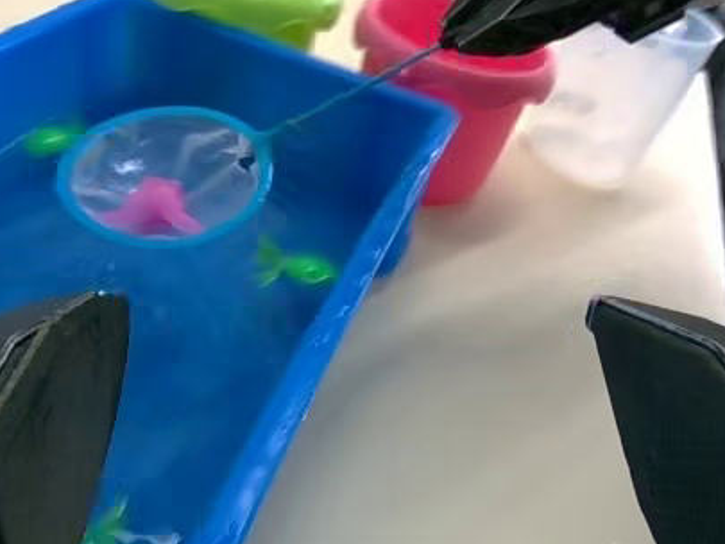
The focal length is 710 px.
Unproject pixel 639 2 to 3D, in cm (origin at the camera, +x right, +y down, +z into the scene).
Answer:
(10.2, -9.9, 26.0)

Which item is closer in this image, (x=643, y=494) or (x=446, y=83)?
(x=643, y=494)

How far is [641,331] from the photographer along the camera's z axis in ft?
0.297

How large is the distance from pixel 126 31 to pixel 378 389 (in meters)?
0.216

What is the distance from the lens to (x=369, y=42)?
338mm

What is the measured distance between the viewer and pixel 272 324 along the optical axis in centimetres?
27.3

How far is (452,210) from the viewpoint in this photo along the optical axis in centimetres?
39.5

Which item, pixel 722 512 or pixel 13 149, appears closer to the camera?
pixel 722 512

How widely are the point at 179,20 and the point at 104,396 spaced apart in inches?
10.90

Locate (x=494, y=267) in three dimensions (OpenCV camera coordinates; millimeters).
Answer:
(67, -2, 363)

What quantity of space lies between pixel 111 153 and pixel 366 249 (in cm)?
10.0

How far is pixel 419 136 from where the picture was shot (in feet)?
1.000

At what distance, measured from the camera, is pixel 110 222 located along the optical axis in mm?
234

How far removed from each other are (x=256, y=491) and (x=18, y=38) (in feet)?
0.733

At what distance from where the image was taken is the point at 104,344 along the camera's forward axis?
9.1 centimetres

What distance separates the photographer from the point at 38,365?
68mm

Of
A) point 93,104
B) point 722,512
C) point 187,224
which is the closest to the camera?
point 722,512

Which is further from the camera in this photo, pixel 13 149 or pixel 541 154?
pixel 541 154

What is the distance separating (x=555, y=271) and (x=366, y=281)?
179mm

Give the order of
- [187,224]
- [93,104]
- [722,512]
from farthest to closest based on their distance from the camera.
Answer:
[93,104] → [187,224] → [722,512]

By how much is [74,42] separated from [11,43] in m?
0.046

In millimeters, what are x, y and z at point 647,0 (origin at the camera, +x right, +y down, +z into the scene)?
(105, -100, 260)

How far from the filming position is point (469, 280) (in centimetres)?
34.7
